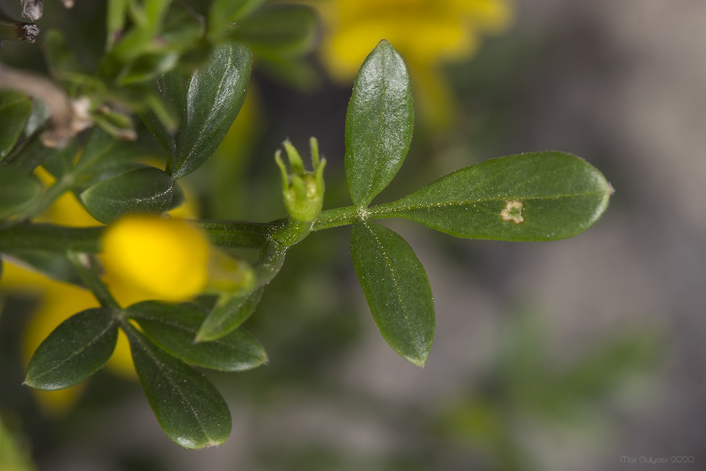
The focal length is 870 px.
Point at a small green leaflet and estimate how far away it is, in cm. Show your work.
Position in the image: (510, 199)
Opposite edges: (370, 210), (611, 191)
Size in pixels = √((611 - 370)² + (210 - 191)²) = 242 px
Real size ≈ 1.6 cm
Distance = focal length · real size / size in pixels = 870 · 1.6 / 242 = 5.8 cm
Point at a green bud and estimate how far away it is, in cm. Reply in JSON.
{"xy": [302, 183], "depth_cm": 5.3}
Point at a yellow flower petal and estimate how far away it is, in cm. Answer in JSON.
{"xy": [154, 257], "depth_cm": 4.9}
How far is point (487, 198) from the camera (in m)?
0.059
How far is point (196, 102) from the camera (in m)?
0.060
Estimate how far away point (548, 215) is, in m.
0.058
